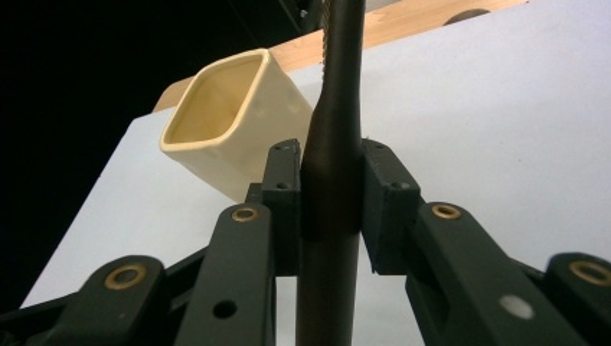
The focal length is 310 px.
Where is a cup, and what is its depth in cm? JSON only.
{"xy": [242, 111], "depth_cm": 18.7}
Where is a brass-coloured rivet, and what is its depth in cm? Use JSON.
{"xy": [133, 270], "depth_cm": 6.2}
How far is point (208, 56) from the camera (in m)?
1.457
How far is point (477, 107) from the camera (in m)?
0.237
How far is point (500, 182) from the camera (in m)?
0.201
